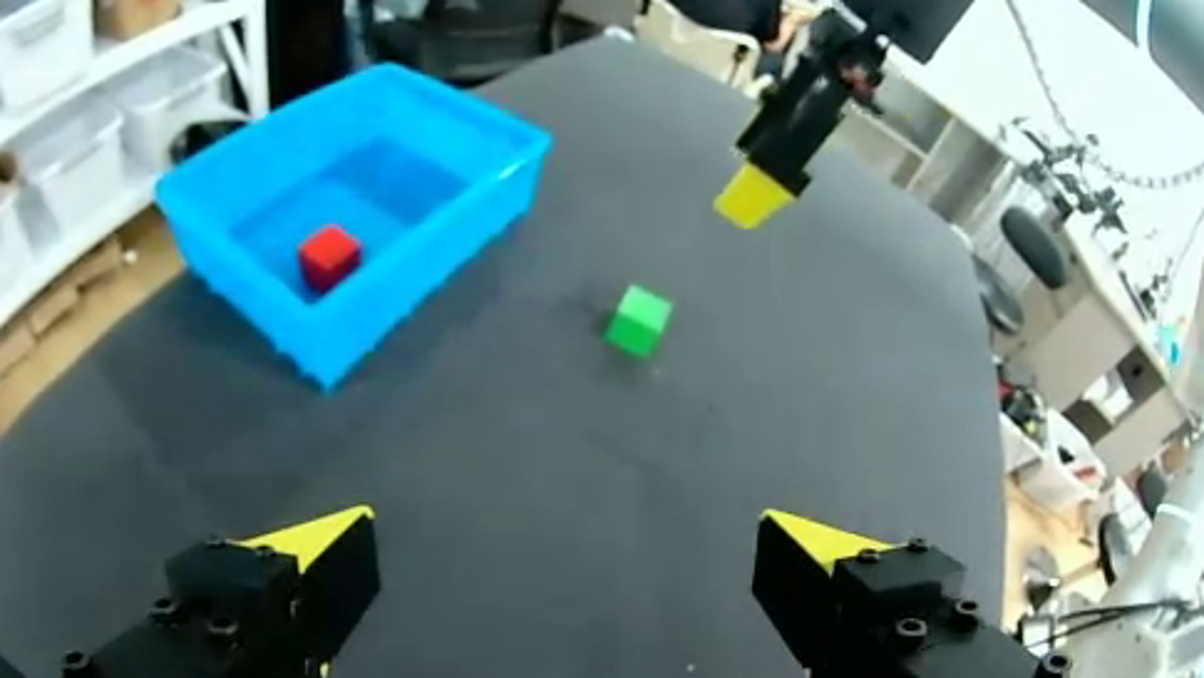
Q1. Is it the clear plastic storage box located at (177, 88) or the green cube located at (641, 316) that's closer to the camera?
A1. the green cube

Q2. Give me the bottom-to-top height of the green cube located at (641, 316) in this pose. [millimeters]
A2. ~29 millimetres

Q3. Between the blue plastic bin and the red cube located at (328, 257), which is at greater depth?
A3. the blue plastic bin

